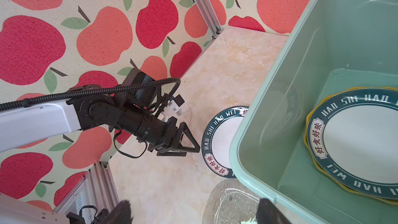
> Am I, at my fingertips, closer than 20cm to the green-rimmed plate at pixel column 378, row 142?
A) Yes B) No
B
